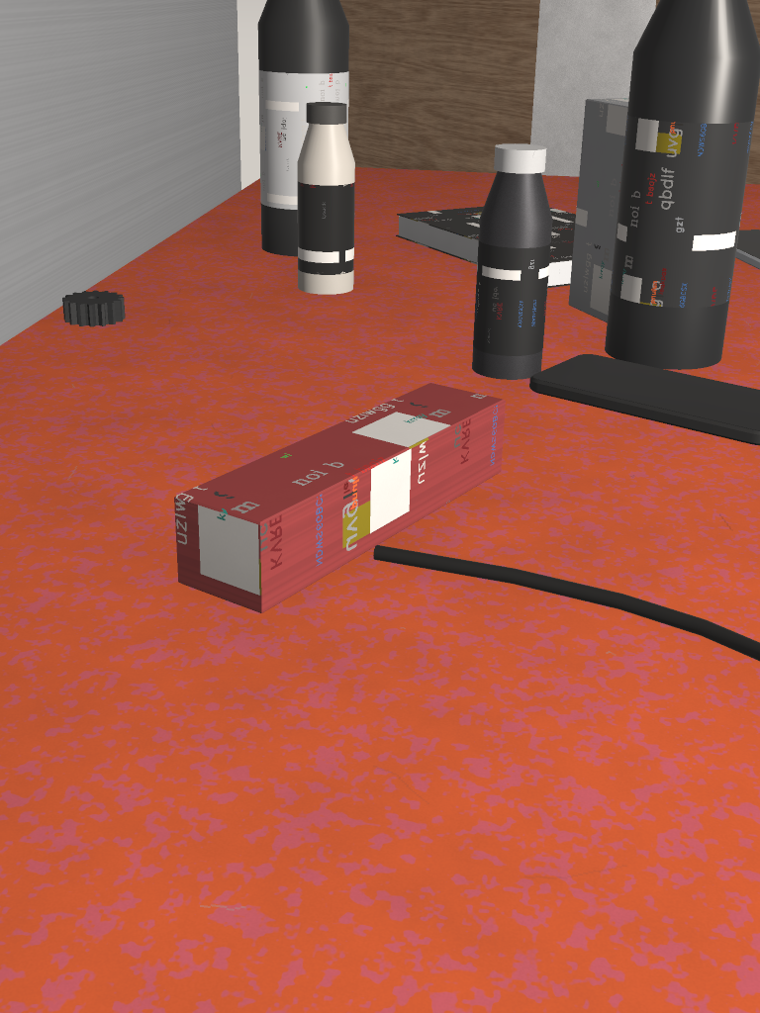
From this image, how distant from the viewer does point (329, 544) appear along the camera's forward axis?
49.9 cm

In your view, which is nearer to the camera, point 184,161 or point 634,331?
point 634,331

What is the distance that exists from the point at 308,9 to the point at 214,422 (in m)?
0.479

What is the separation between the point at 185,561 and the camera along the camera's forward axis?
488 mm

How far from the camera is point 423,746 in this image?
15.53 inches

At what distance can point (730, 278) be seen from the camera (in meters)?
0.777

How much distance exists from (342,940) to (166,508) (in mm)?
285

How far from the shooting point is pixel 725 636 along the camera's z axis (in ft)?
1.490

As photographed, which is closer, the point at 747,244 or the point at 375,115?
the point at 747,244

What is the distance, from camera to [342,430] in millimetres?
551

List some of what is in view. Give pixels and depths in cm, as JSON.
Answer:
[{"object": "gear", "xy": [93, 308], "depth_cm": 84.0}, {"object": "box", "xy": [334, 495], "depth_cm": 49.4}]

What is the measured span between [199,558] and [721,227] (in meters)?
0.431

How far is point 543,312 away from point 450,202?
624 mm

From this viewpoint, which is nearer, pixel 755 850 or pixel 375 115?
pixel 755 850

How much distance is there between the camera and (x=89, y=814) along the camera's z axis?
1.178 feet

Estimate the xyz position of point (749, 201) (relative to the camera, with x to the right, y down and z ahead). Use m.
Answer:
(0.415, -0.343, 1.384)

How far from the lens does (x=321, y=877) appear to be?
0.336 metres

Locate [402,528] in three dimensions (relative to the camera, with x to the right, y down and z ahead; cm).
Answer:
(1.0, 1.0, 54.5)
